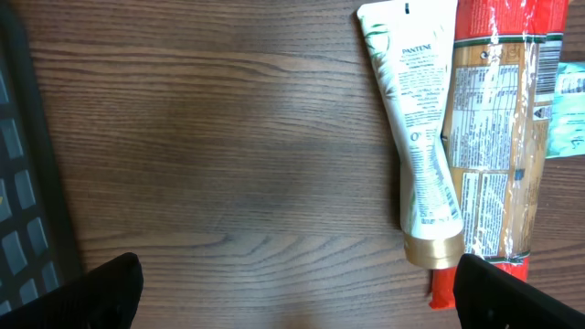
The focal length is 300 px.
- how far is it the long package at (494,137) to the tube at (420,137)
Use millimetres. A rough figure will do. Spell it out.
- Seventy-one millimetres.
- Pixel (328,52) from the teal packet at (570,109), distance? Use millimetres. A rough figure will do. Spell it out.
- Two hundred six millimetres.
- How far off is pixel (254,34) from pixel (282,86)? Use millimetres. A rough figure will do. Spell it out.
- Forty-seven millimetres.
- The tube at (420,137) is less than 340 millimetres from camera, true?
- Yep.
